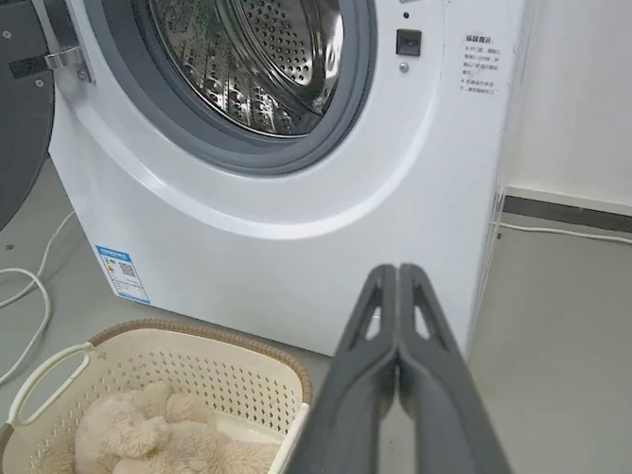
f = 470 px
> Along the viewing direction, how far away is pixel column 185, row 166?
Options: 62.3 centimetres | 40.7 centimetres
62.3 centimetres
> How far away does pixel column 545, row 109 sit from the point where this was shot?
Options: 85.3 centimetres | 59.8 centimetres | 121.7 centimetres
85.3 centimetres
> Of the two, pixel column 435, row 112 and pixel column 553, row 395, which one is farther back?
Options: pixel column 553, row 395 | pixel column 435, row 112
pixel column 553, row 395
> Distance of pixel column 465, row 17 relative to pixel column 435, row 112?
Options: 31.5 centimetres | 16.0 centimetres | 62.0 centimetres | 8.2 centimetres
8.2 centimetres
> Say the depth of pixel column 269, row 157.
Options: 31.4 centimetres | 55.3 centimetres
55.3 centimetres
> depth of pixel column 465, row 17
Options: 131.1 centimetres | 35.8 centimetres | 68.5 centimetres | 18.7 centimetres
35.8 centimetres
